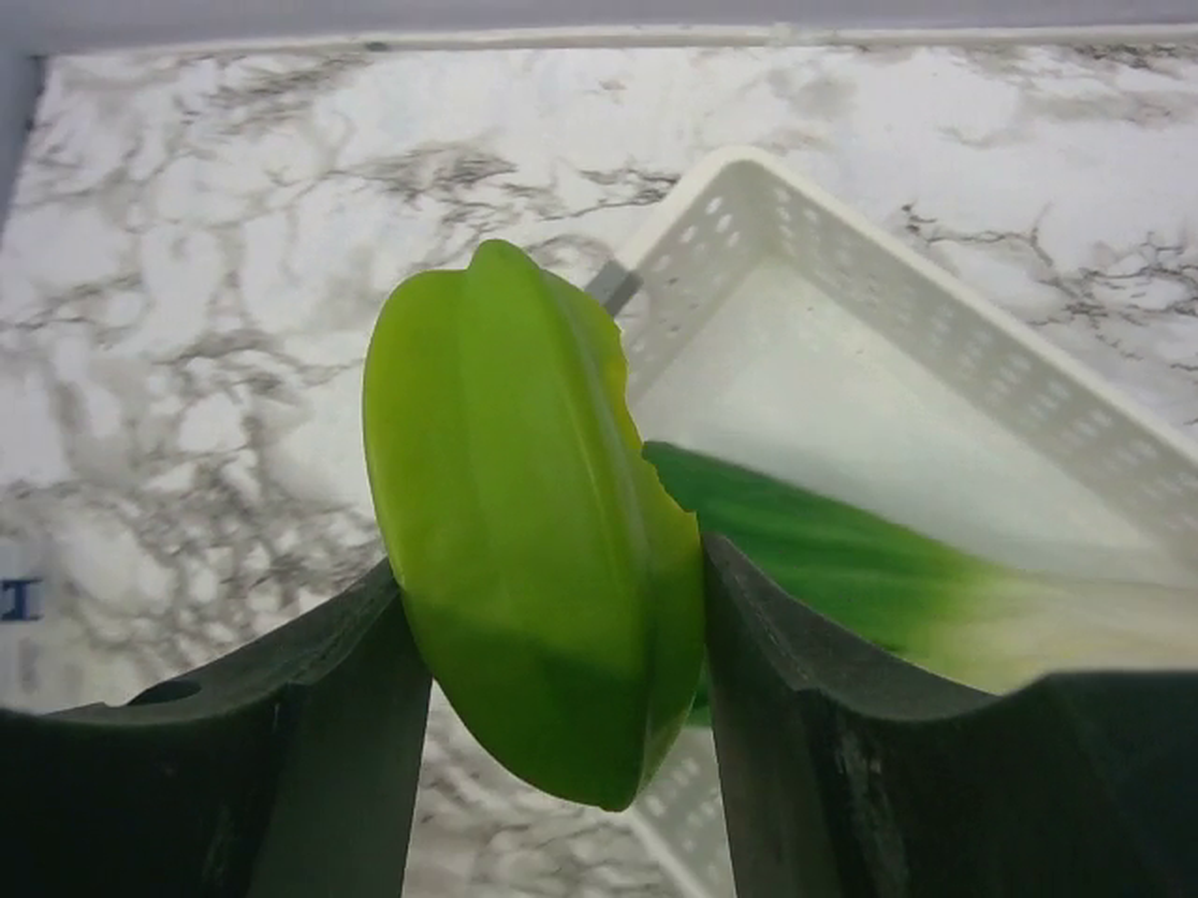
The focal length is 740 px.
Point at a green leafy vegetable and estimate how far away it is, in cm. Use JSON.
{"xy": [543, 552], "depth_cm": 10.7}
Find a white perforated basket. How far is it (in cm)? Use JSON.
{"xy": [800, 350], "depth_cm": 33.6}
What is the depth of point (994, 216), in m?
0.32
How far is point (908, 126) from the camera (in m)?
0.33
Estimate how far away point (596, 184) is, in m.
0.39
